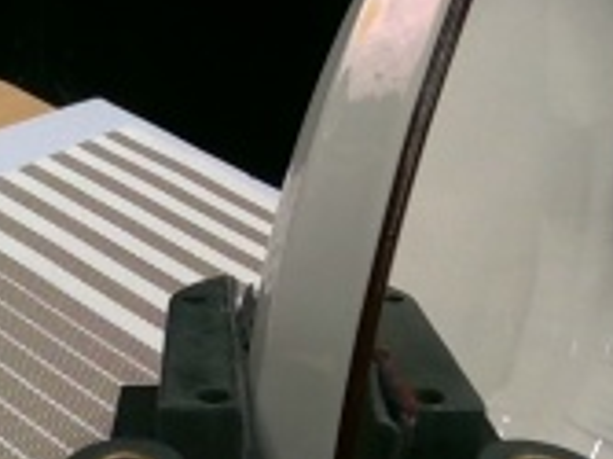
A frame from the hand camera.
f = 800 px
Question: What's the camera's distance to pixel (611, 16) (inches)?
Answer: 6.9 inches

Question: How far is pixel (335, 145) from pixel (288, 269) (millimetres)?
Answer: 13 millimetres

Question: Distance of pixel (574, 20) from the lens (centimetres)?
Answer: 16.7 centimetres

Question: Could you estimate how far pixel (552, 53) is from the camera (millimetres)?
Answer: 169 millimetres

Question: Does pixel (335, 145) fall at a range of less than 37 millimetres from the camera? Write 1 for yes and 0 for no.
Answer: 0

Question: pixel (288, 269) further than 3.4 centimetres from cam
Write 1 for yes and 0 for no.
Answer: 1

